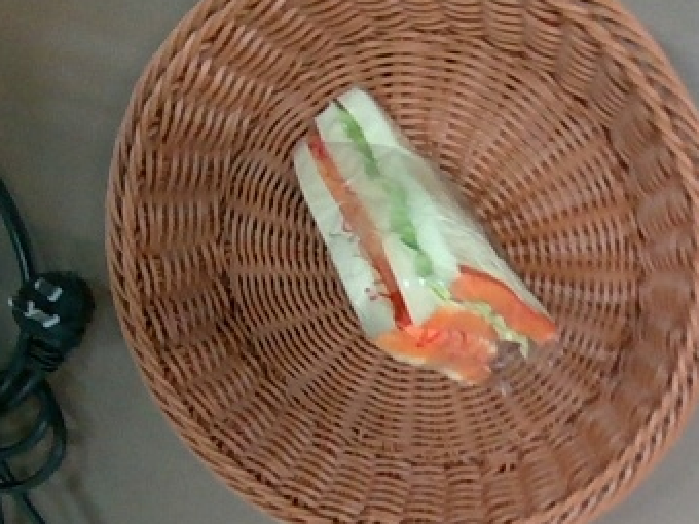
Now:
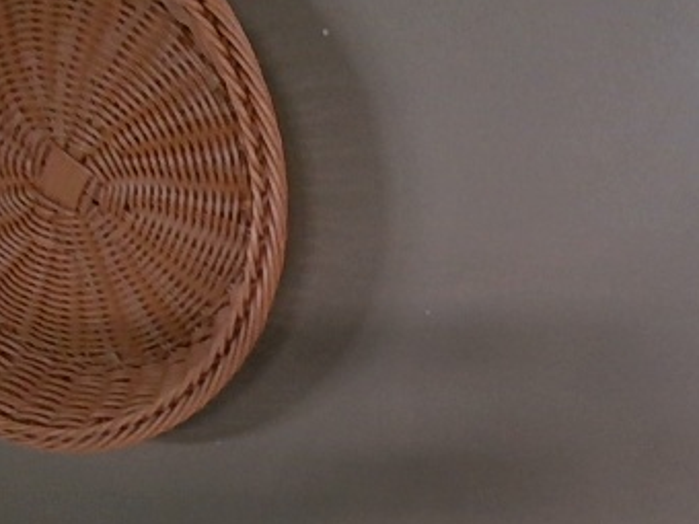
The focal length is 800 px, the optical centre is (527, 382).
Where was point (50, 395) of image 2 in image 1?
[314, 470]
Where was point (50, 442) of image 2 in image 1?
out of view
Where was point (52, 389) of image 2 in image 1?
[316, 462]
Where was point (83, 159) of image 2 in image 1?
hidden
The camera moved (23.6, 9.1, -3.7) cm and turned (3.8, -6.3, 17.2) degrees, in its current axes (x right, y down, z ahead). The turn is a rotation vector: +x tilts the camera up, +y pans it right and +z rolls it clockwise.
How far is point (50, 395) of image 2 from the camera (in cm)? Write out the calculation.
In image 1: (314, 470)
Lens distortion: small
With the camera's turn undone = (314, 470) rotated by (-3.8, 6.3, -17.2) degrees = (445, 567)
Shift in x = 445 - 50 = 395 px
Pixels from centre = 445 - 527 = -82 px
Depth = (focal length * move right - pixels from centre * move ahead) / shift = (800 * 23.6 - (-82) * (-3.7)) / 395 = (18880 - 303.4) / 395 = 18576.6 / 395 = 47.0 cm
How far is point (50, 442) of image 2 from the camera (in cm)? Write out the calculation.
In image 1: out of view, so can't triangulate
Estimated depth: about 44.4 cm
